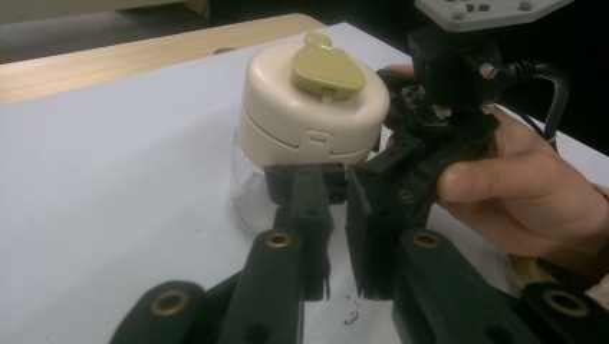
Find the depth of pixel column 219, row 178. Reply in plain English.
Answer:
The estimated depth of pixel column 219, row 178 from the camera is 9.8 inches.
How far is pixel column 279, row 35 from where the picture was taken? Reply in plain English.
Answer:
The range from the camera to pixel column 279, row 35 is 20.4 inches.
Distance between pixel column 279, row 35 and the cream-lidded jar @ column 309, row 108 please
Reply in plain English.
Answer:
The direct distance between pixel column 279, row 35 and the cream-lidded jar @ column 309, row 108 works out to 16.9 inches.
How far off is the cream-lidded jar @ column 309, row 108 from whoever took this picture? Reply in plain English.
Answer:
As far as I can tell, the cream-lidded jar @ column 309, row 108 is 5.5 inches from the camera.
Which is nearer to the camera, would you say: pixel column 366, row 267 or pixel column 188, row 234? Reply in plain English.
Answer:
Weighing pixel column 366, row 267 against pixel column 188, row 234 for camera distance, the nearer is pixel column 366, row 267.
